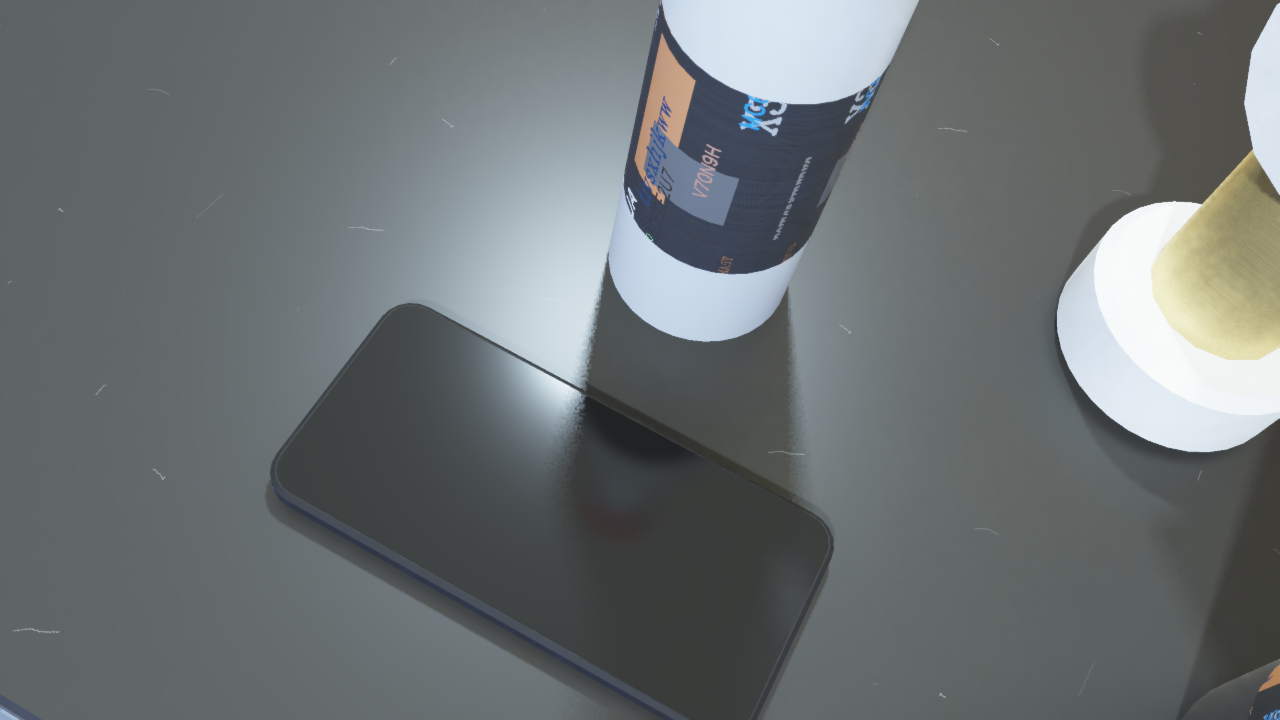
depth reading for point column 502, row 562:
336 mm
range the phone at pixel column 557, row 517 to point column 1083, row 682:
159 mm
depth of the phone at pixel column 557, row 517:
344 mm
